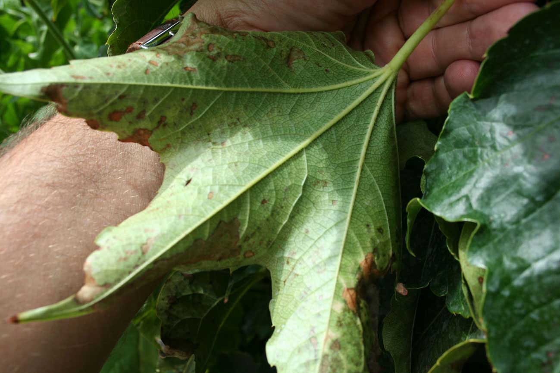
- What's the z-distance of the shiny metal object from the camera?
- 36.3 cm
